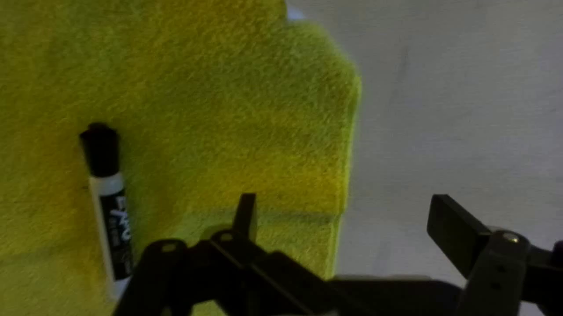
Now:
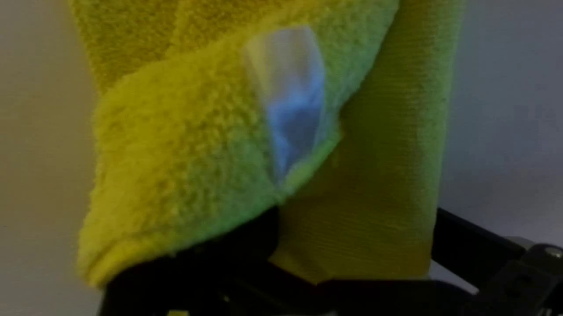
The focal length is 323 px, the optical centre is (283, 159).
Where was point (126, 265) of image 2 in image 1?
out of view
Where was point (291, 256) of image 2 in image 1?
on the gripper
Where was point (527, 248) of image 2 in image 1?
on the gripper
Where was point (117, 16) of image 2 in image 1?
out of view
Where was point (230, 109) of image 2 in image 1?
out of view
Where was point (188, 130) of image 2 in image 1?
out of view
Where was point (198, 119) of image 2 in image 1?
out of view
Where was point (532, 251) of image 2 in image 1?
on the gripper
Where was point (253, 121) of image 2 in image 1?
out of view
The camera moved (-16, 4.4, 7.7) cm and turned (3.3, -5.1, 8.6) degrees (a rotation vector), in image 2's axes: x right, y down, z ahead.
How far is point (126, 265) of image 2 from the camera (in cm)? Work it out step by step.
Same point in image 1: out of view, so can't triangulate
Depth by eye ~ 9.0 cm
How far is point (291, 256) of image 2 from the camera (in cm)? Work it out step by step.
Same point in image 1: it moves with the camera, so can't triangulate
Depth by eye ~ 9.6 cm
